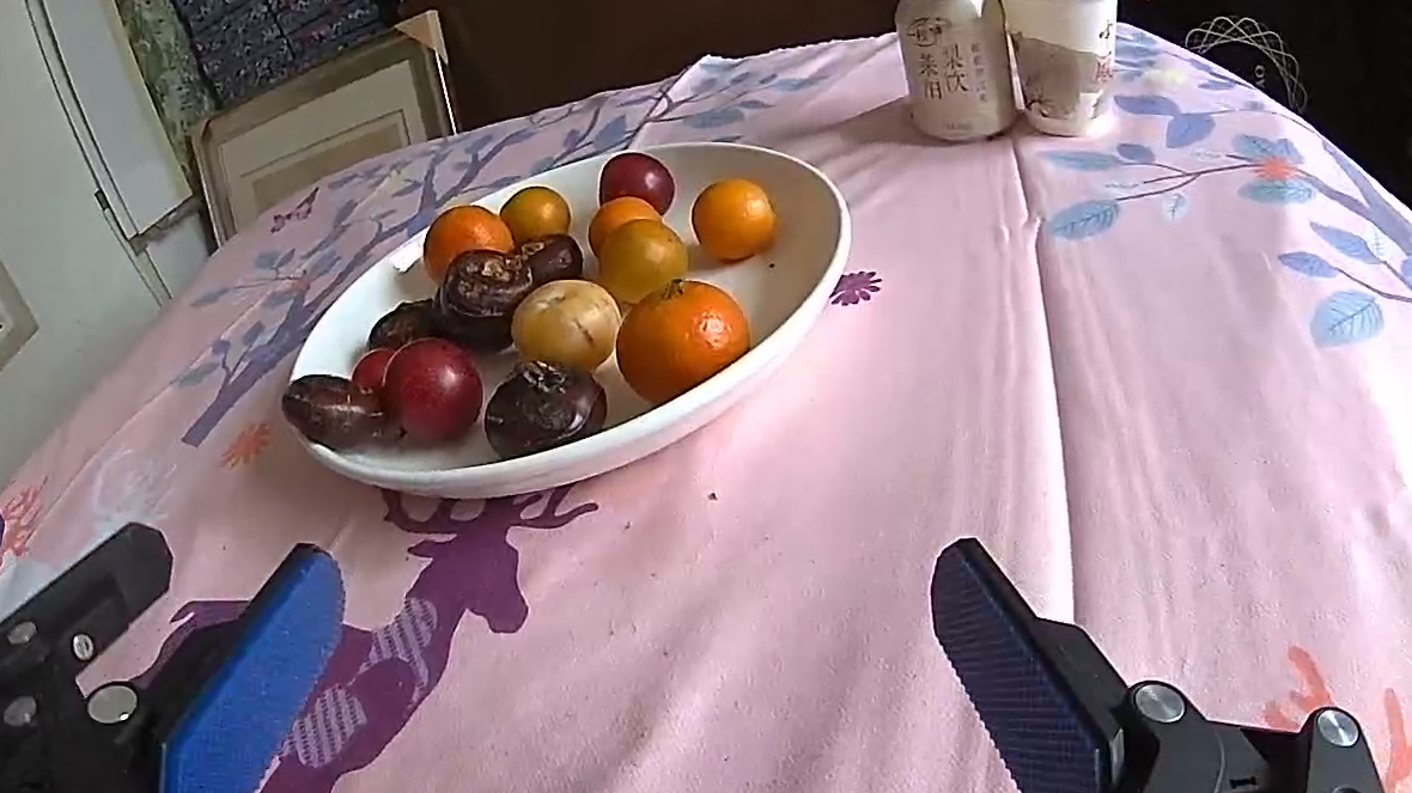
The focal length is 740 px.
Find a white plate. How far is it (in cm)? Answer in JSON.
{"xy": [785, 285], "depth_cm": 30.5}
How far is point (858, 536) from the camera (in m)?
0.201
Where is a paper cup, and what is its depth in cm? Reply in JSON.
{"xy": [1057, 14], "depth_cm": 30.9}
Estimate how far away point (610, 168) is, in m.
0.381
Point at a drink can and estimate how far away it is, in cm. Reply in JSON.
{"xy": [950, 31], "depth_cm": 35.0}
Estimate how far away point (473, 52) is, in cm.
122.2
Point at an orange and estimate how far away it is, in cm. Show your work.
Pixel: (685, 333)
Endpoints: (622, 373), (734, 299)
Apparent size = √((734 − 622)² + (373 − 299)²) = 134 px
Physical size ≈ 4.5 cm
Depth = focal length × physical size / apparent size = 740 × 4.5 / 134 = 24.9 cm
